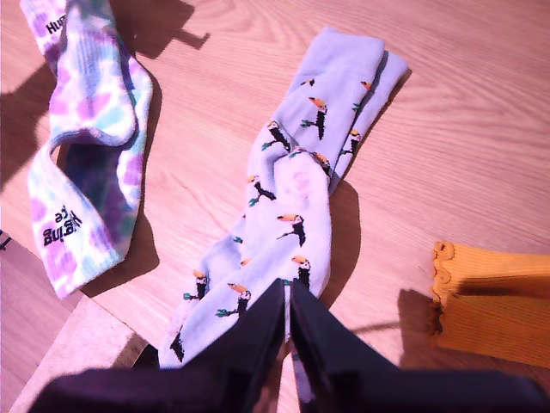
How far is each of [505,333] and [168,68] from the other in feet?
1.123

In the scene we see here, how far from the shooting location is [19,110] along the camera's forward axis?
1.256ft

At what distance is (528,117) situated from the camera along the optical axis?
0.290m

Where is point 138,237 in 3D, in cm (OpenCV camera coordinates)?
(-11.7, 2.3, 32.1)

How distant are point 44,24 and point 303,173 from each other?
1.111 feet

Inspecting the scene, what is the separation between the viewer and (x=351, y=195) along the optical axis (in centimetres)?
29.8

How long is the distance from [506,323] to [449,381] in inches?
8.53

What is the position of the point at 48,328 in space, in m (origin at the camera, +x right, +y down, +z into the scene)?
(-0.693, 0.356, 1.165)

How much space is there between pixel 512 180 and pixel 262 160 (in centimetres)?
17.9

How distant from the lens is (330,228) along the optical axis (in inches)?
9.48

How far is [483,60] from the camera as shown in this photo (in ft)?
1.018

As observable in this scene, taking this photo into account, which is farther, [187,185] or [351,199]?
[187,185]

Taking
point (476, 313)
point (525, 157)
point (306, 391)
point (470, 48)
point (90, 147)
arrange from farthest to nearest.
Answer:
point (90, 147), point (470, 48), point (525, 157), point (476, 313), point (306, 391)

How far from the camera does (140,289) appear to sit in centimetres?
30.7

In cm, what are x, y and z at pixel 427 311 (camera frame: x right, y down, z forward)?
(10.0, 7.0, 26.5)

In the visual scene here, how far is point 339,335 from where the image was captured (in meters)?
0.091

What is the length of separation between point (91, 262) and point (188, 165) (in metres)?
0.108

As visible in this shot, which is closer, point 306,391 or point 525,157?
point 306,391

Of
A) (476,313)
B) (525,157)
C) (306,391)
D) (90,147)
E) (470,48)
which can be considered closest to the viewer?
(306,391)

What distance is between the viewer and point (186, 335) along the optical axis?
0.233 meters

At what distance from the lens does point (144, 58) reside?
1.227 feet

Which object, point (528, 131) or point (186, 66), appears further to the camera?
point (186, 66)

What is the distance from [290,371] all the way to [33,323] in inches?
47.47
